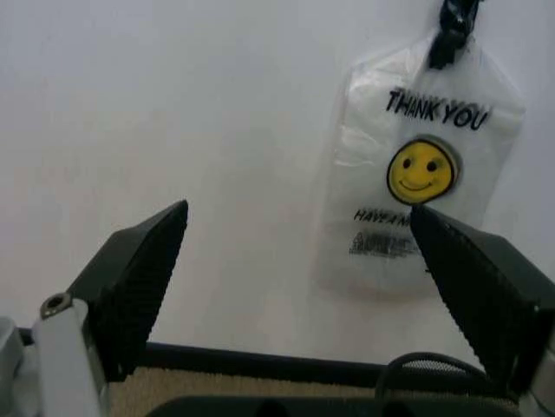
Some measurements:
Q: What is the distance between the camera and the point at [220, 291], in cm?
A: approximately 57.1 centimetres
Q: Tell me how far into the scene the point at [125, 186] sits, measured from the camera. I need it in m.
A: approximately 0.497 metres
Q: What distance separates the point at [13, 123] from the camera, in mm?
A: approximately 458 millimetres
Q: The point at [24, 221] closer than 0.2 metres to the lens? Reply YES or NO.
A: NO
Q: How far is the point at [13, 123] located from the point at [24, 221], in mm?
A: approximately 138 millimetres
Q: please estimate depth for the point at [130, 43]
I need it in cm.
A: approximately 42.7 centimetres
